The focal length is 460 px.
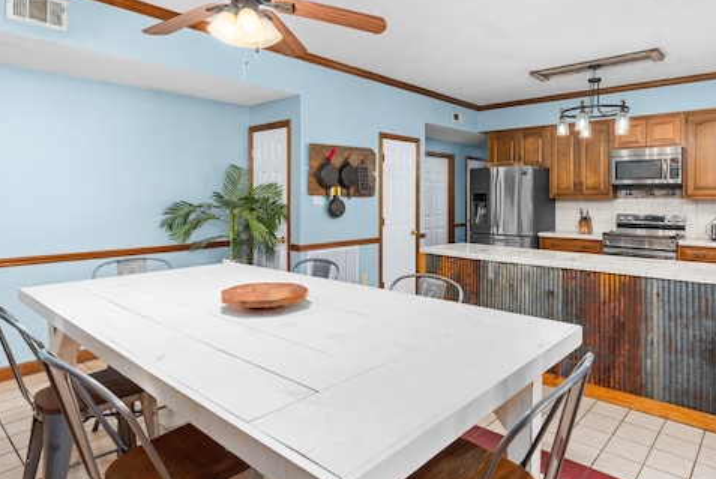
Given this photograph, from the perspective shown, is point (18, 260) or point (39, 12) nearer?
point (39, 12)

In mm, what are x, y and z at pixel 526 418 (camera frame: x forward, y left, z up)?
(904, -337, -354)

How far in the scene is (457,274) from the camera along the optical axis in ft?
11.7

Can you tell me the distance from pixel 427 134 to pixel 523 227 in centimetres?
179

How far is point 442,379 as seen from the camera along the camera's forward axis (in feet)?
3.75

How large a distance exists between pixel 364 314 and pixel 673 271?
2.00 m

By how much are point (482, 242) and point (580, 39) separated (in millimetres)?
2855

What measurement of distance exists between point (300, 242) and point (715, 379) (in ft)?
10.4

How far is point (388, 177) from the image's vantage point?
4986 millimetres

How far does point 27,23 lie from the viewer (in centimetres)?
276

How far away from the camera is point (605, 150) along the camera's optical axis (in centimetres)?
489

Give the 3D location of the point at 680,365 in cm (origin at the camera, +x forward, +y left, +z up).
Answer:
(252, -187, -73)

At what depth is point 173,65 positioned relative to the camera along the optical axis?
3.34 meters

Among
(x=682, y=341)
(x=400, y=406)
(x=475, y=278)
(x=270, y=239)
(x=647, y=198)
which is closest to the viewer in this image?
(x=400, y=406)

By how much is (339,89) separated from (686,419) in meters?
3.71

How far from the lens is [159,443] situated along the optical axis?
1448 mm

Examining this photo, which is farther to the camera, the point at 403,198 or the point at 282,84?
the point at 403,198

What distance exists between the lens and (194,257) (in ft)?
14.6

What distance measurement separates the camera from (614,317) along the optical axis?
2.73 m

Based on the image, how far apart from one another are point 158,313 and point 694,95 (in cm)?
507

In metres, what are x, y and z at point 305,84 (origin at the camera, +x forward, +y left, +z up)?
(4.09, 0.45, 1.38)

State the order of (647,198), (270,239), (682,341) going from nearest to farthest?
1. (682,341)
2. (270,239)
3. (647,198)
